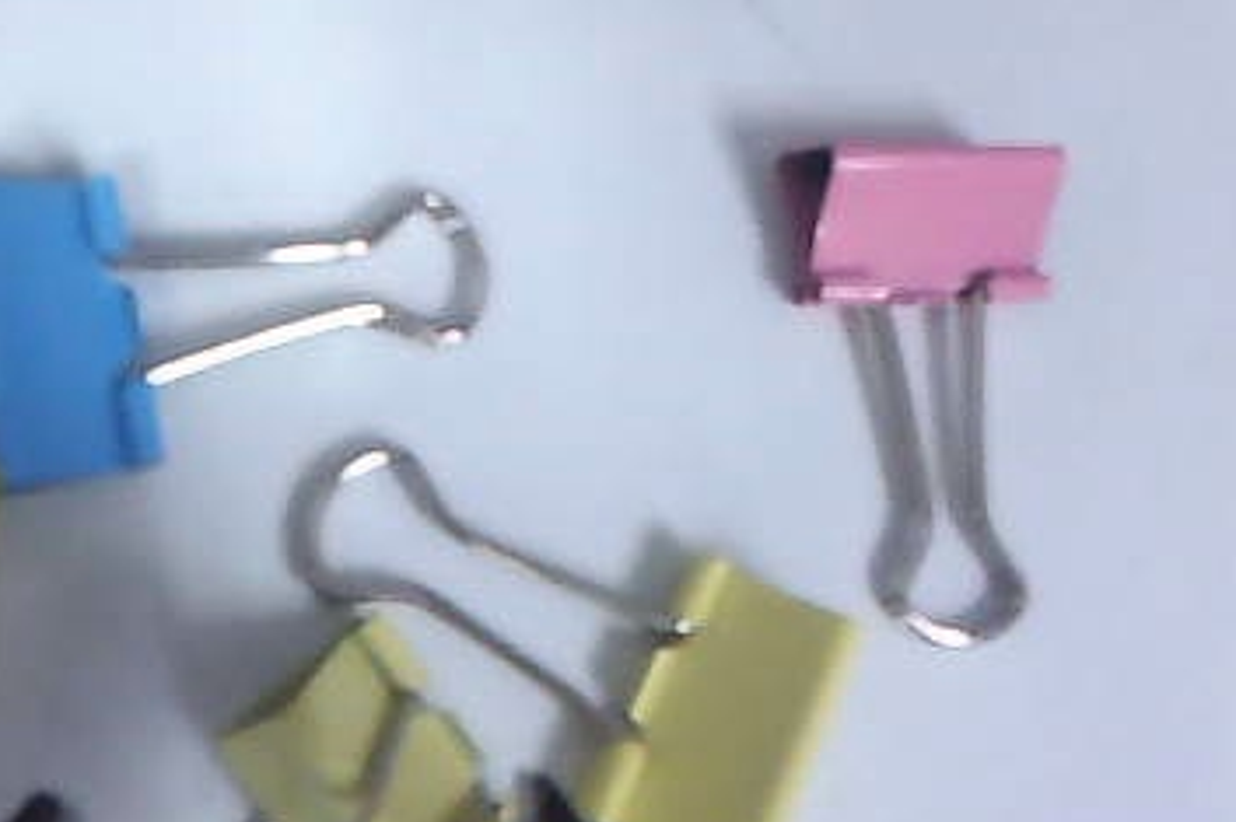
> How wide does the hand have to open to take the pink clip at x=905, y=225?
Approx. 1.6 cm.
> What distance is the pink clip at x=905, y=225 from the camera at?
Approx. 15.5 cm.
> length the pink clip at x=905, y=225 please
Approx. 2.6 cm.
